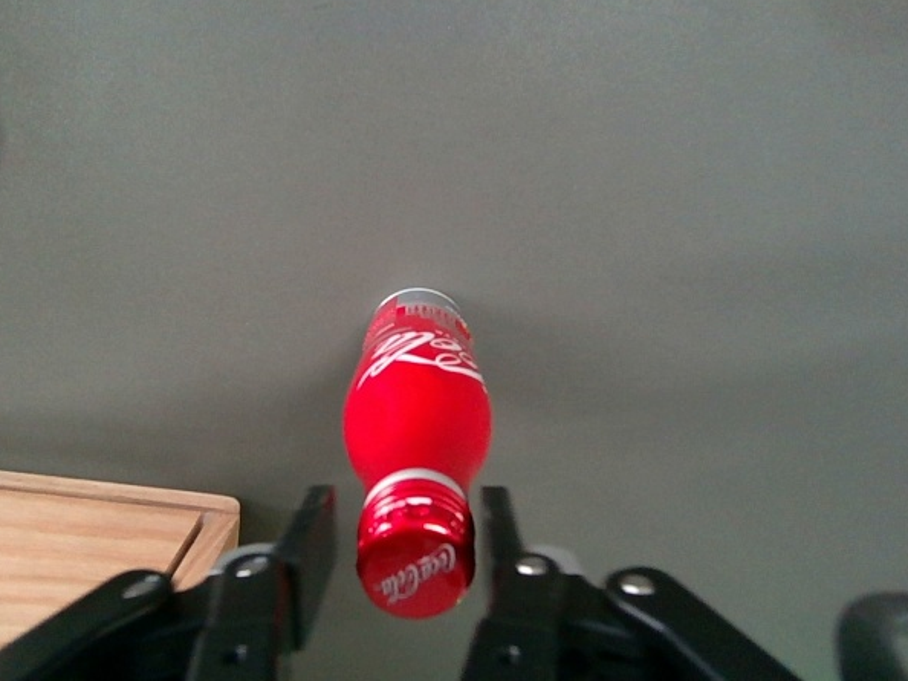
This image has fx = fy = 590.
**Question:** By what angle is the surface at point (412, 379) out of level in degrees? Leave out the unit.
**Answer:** 75

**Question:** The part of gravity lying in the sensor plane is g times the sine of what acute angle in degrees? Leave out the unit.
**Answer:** 17

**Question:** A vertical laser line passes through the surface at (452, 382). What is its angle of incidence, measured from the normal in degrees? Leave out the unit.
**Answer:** 74

